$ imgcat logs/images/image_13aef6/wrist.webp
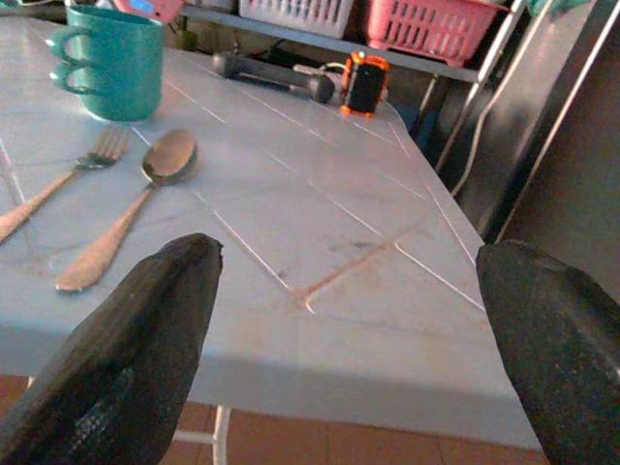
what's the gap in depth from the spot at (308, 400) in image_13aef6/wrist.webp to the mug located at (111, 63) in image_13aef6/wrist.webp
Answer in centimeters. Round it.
16 cm
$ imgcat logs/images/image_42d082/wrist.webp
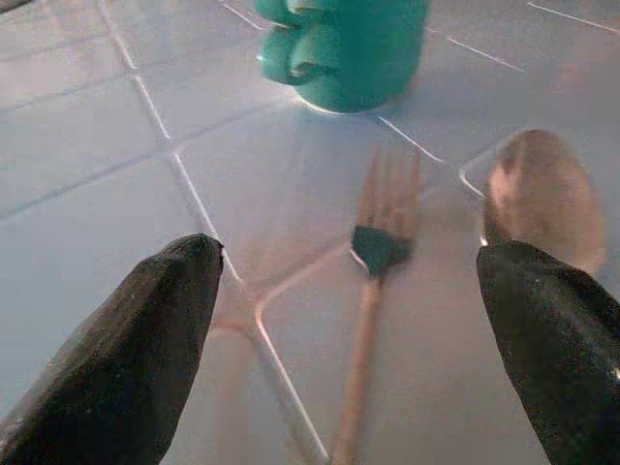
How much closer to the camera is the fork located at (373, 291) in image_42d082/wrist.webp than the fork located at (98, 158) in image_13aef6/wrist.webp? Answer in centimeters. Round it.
18 cm
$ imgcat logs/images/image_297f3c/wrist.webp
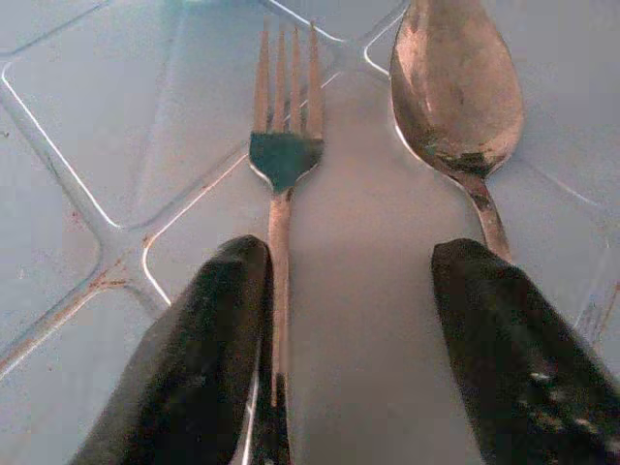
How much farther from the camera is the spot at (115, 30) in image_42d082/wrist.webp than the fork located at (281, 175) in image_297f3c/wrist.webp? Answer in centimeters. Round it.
22 cm
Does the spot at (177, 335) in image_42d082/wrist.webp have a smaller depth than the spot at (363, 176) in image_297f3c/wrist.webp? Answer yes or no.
Yes
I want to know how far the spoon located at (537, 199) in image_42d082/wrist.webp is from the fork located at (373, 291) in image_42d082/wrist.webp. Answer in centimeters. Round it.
6 cm
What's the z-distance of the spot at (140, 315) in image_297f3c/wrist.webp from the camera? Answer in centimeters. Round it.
10 cm
